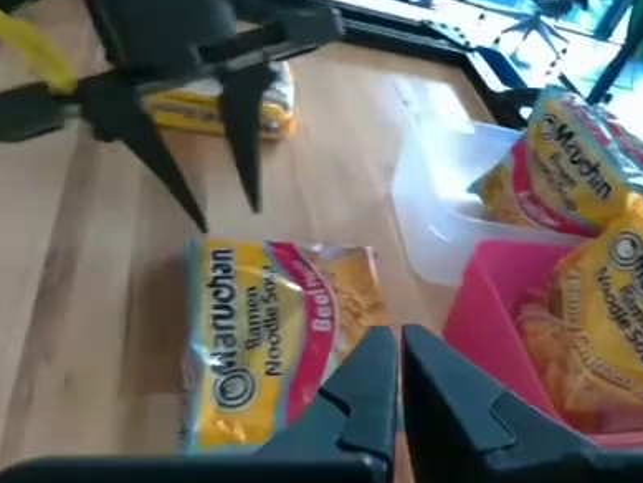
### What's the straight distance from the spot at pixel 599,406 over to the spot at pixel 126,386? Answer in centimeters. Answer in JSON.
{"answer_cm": 24.2}

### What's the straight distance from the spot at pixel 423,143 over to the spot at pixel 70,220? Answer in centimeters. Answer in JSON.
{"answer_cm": 23.2}

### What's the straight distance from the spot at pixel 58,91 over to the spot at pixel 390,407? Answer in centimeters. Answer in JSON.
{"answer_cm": 24.8}

